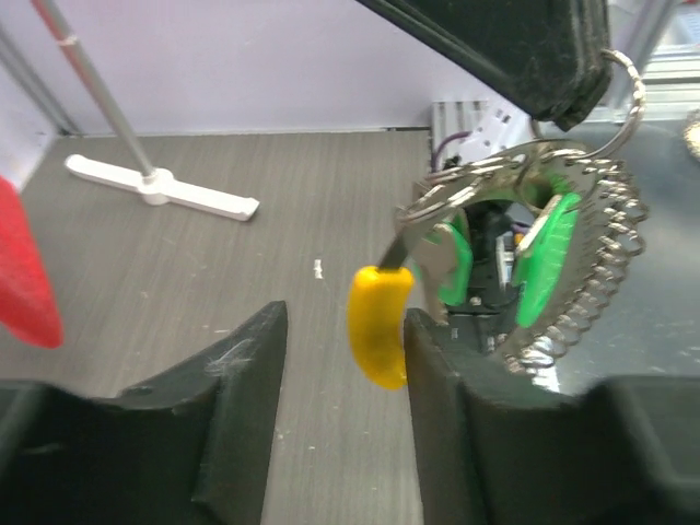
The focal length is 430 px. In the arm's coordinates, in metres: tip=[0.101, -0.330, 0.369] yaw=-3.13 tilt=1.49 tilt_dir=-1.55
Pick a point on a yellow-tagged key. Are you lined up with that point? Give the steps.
Yellow-tagged key: at (377, 298)
Going straight down, the gripper lands at: (389, 475)
Error right in the picture ≈ 0.013 m, ignoring height (the point only appears left of the landing spot because of the viewpoint)
Error up in the picture ≈ -0.007 m, ignoring height (the point only appears above the landing spot because of the viewpoint)
Picture right, in the arm's axes = (cos(yaw), sin(yaw)) = (cos(-3.13), sin(-3.13)) = (-1.000, -0.012)
Picture up, in the arm's axes = (-sin(yaw), cos(yaw)) = (0.012, -1.000)
Move = error right · picture right + error up · picture up = 0.013 · (-1.000, -0.012) + (-0.007) · (0.012, -1.000) = (-0.013, 0.007) m
New position = tip + move = (0.101, -0.330) + (-0.013, 0.007) = (0.088, -0.323) m
Distance to move = √((-0.013)² + 0.007²) = 0.015 m
Lined up (within 0.02 m)? 0.015 < 0.02, so yes
